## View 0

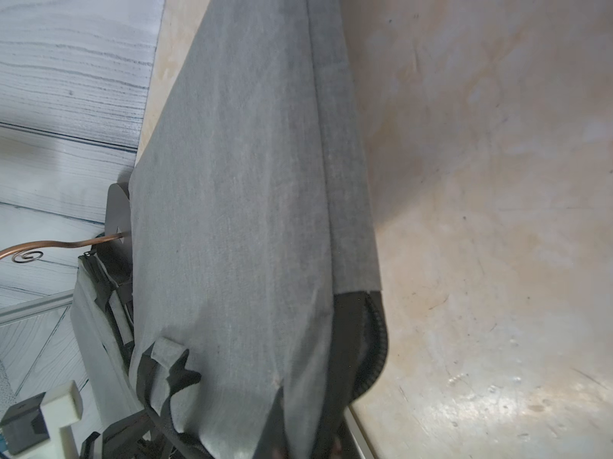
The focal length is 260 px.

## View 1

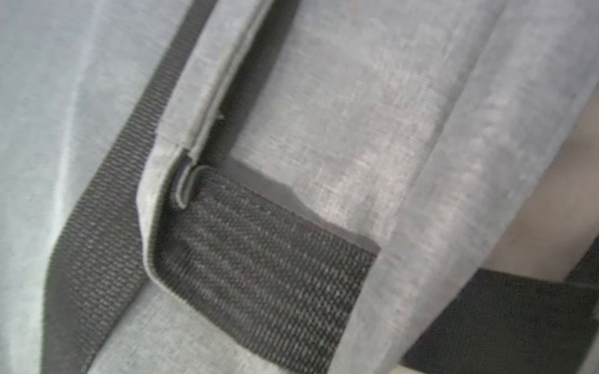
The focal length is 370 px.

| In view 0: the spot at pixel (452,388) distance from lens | 15.9 cm. |
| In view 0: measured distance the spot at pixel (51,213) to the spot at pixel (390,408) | 60.3 cm. |
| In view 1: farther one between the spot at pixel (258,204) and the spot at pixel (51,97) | The spot at pixel (51,97). |
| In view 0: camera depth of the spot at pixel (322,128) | 8.7 cm. |
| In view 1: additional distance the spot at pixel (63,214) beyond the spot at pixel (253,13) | 3.0 cm. |
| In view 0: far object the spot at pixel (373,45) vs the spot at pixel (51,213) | The spot at pixel (51,213). |
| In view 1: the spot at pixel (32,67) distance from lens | 15.9 cm. |
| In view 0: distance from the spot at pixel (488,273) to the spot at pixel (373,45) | 13.9 cm. |
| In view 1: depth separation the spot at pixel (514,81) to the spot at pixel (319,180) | 2.2 cm. |
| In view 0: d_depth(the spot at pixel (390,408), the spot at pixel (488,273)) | 5.3 cm. |
